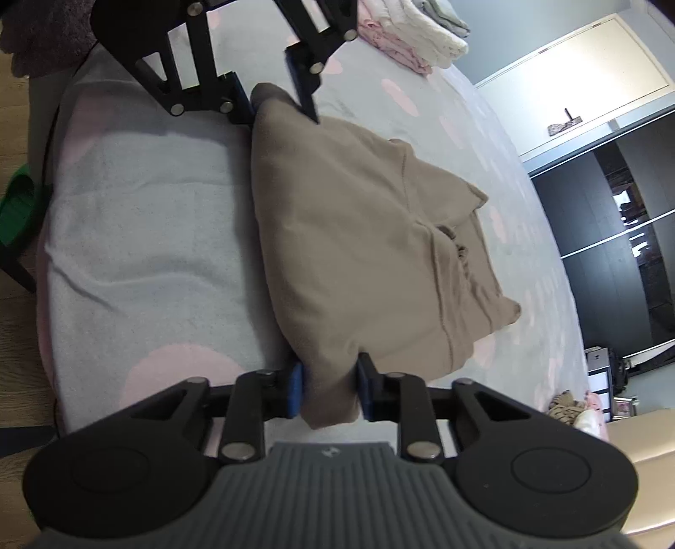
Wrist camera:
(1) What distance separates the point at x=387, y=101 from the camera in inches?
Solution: 14
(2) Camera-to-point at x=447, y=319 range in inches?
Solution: 10
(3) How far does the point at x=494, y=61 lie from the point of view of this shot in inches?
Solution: 77
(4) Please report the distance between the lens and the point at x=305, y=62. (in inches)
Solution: 6
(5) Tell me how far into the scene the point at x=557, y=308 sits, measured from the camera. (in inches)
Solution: 31
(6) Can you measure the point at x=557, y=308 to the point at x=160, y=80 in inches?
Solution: 41
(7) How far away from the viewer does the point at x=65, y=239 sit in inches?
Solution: 4
